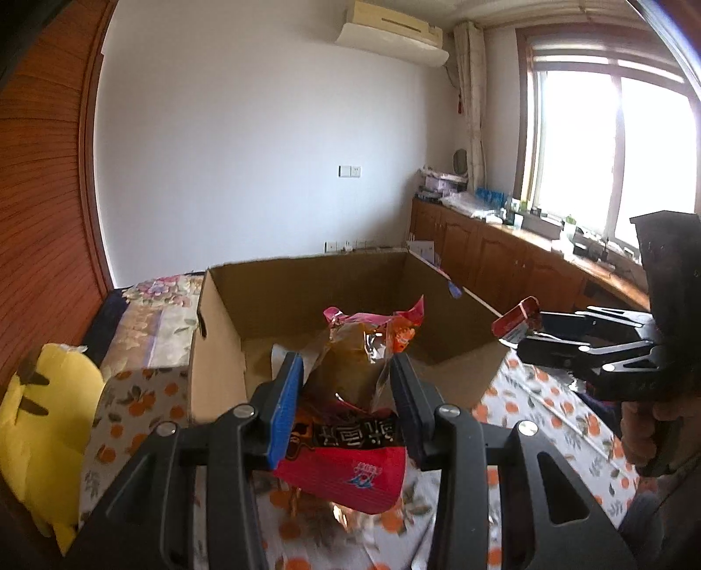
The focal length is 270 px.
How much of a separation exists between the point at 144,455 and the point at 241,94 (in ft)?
6.458

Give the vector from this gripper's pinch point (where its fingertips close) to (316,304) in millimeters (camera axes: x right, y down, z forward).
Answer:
(-48, -15, 266)

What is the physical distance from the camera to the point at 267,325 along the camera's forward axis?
382 millimetres

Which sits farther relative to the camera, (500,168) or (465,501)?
(500,168)

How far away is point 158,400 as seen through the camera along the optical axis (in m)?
0.256

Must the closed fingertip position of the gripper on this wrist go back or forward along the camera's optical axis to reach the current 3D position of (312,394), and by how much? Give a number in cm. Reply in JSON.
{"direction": "back", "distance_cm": 2.4}

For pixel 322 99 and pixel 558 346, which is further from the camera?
pixel 322 99

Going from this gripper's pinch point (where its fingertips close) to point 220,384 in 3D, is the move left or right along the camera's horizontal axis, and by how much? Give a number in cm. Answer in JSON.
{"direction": "left", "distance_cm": 11.7}

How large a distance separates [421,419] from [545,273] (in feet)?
4.785

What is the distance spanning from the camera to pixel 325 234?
80.67 inches

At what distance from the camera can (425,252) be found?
2.014m

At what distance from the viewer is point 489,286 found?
153.4 centimetres

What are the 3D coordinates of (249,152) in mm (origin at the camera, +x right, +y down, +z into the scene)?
(-665, -932, 1556)

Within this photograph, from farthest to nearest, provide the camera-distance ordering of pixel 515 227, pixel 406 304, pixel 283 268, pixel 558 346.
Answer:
pixel 515 227, pixel 406 304, pixel 283 268, pixel 558 346

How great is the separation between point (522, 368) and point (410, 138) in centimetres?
206.1

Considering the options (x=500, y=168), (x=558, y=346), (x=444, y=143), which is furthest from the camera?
(x=444, y=143)

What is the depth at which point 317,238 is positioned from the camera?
6.690 ft

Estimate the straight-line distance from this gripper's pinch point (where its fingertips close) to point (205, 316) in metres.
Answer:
0.184

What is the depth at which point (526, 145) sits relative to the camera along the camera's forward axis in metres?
1.366

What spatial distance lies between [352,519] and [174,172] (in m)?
1.976

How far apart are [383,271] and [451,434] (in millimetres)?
357

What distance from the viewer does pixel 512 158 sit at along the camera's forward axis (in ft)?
4.945

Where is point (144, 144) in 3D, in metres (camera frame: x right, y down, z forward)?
(-1.368, -0.982, 1.211)

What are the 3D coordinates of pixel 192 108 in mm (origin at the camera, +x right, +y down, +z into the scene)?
(-1029, -1198, 1240)

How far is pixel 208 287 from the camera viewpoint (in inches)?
11.20

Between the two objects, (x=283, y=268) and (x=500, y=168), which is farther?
(x=500, y=168)

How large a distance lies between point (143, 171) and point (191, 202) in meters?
0.458
